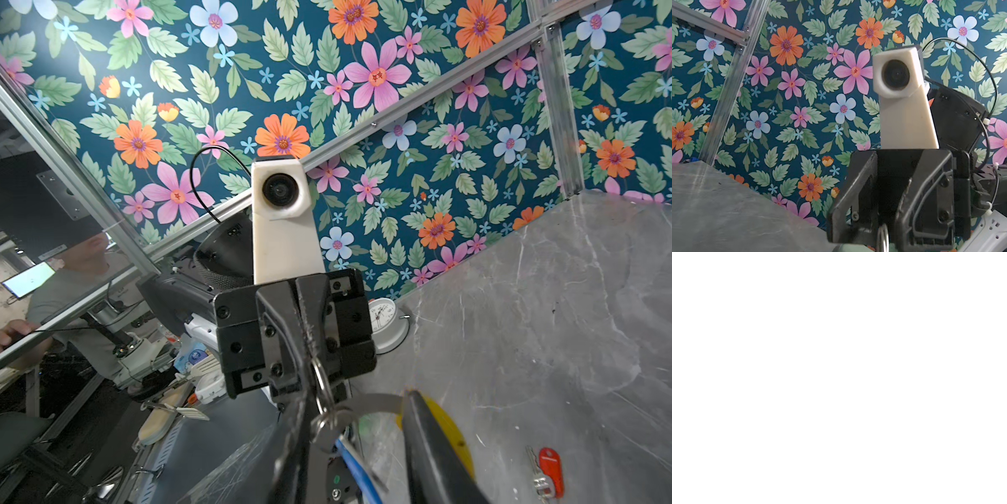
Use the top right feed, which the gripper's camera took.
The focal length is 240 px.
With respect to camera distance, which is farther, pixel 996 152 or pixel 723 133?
pixel 723 133

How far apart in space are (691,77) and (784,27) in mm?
295

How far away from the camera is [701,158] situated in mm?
914

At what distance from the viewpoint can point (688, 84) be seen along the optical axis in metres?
0.778

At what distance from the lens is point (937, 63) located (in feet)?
2.189

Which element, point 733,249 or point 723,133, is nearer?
point 733,249

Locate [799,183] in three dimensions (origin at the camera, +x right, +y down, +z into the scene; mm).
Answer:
(-124, 180, 840)

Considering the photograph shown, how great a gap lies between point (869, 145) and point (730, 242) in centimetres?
41.6

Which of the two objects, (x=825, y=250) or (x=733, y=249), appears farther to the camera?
(x=825, y=250)

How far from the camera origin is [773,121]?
0.862 meters

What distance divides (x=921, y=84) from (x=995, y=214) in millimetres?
383

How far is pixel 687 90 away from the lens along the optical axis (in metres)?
0.782

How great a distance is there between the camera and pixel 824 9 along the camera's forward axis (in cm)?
78.4

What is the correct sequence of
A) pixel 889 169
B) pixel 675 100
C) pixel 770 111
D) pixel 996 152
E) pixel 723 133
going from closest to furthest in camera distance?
pixel 889 169, pixel 996 152, pixel 675 100, pixel 770 111, pixel 723 133

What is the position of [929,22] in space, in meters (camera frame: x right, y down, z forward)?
(0.266, -0.285, 0.669)

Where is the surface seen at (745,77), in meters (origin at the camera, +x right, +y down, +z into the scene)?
(-0.301, -0.150, 0.889)

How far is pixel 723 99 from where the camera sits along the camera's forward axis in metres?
0.891

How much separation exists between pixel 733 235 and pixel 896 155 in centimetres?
55.3

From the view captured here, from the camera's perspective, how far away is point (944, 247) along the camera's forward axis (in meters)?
0.157

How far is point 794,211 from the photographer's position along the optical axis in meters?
0.848

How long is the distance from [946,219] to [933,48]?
0.611m

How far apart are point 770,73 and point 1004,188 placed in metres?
0.755

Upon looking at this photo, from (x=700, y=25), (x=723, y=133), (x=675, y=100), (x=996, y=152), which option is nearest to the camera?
(x=996, y=152)
